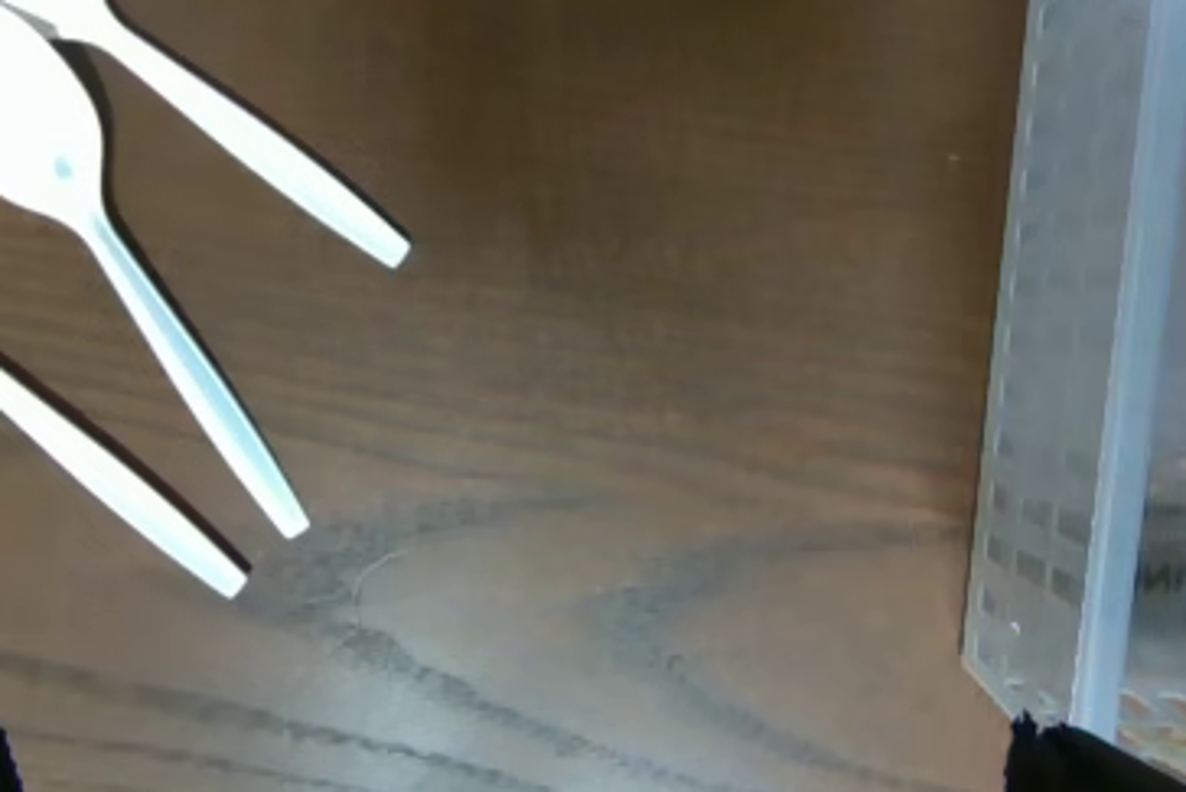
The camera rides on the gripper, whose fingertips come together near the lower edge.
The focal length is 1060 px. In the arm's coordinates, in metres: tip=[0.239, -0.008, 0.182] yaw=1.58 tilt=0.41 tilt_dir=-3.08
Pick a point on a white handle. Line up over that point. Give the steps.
White handle: pixel (76, 451)
Going straight down, the gripper lands at: (513, 503)
Offset right in the image ≈ -0.120 m
Offset up in the image ≈ 0.013 m
Image right, in the arm's axes = (cos(yaw), sin(yaw)) = (cos(1.58), sin(1.58)) = (-0.009, 1.000)
Image up, in the arm's axes = (-sin(yaw), cos(yaw)) = (-1.000, -0.009)
Move = offset right × image right + offset up × image up = -0.120 × (-0.009, 1.000) + 0.013 × (-1.000, -0.009) = (-0.012, -0.120) m
New position = tip + move = (0.239, -0.008) + (-0.012, -0.120) = (0.227, -0.128) m
Distance to move = √((-0.012)² + (-0.120)²) = 0.121 m
Lined up before moving (within 0.02 m)? 0.121 ≥ 0.02, so no
